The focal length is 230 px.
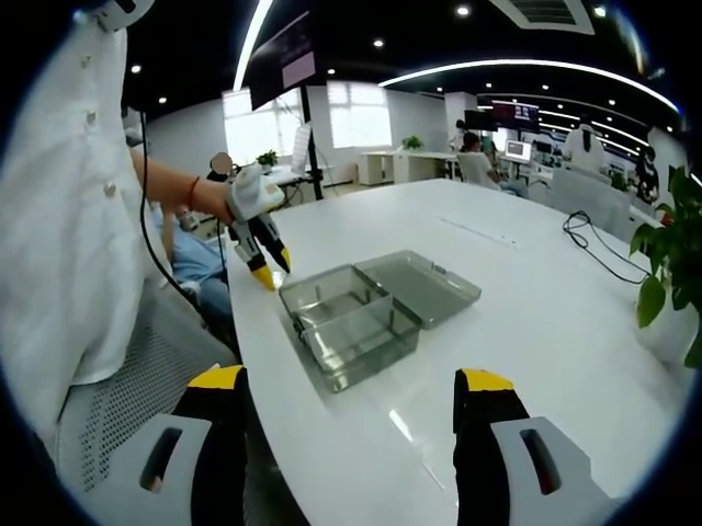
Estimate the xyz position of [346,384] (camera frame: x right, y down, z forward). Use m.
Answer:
(-0.006, 0.116, 0.212)

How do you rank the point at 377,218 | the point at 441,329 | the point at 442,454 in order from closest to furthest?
1. the point at 442,454
2. the point at 441,329
3. the point at 377,218

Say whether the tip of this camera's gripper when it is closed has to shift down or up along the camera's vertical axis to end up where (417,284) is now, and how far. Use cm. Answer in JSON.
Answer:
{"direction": "up", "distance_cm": 3.8}

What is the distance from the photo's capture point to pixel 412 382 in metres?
0.22

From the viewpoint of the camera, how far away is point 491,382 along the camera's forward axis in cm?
11.1

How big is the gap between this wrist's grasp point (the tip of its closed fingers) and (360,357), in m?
0.08

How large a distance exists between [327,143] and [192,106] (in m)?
3.31

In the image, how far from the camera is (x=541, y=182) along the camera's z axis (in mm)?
1711

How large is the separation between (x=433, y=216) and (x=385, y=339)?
19.15 inches

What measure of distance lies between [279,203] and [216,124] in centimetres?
518.3

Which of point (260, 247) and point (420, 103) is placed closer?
point (260, 247)

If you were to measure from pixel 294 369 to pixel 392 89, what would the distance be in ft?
21.69

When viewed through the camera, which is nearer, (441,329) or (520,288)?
(441,329)

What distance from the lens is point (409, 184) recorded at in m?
1.09

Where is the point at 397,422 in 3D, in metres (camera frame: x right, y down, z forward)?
(0.043, 0.144, 0.178)

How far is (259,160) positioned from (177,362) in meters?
3.48

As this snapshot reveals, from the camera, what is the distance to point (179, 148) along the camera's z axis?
340.9cm

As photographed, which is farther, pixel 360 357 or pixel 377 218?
pixel 377 218

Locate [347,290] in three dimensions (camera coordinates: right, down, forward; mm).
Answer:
(-7, 35, 361)

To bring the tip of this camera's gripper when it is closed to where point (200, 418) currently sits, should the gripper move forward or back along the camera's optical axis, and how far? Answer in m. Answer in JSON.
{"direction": "back", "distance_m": 0.045}

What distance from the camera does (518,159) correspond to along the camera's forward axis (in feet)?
6.30

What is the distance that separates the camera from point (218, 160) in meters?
0.35

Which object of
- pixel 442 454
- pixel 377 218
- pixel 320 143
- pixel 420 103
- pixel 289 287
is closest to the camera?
pixel 442 454

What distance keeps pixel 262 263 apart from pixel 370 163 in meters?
4.88

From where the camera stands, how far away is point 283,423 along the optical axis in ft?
0.60

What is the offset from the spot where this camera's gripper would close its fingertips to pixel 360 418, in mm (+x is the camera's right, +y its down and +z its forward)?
(4, 81, 62)

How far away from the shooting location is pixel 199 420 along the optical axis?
7.8 centimetres
